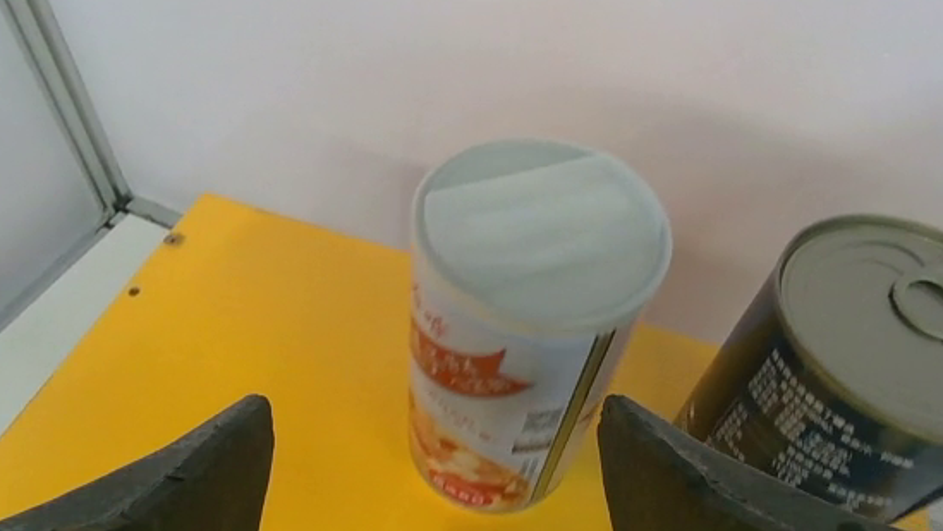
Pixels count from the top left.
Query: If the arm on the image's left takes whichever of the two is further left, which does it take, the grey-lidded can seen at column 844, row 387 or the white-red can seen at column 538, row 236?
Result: The white-red can.
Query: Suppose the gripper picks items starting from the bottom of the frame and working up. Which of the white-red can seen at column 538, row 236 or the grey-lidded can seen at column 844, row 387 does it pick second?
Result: The white-red can.
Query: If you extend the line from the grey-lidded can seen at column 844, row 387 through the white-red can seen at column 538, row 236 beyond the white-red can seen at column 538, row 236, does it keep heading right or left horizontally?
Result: Left.
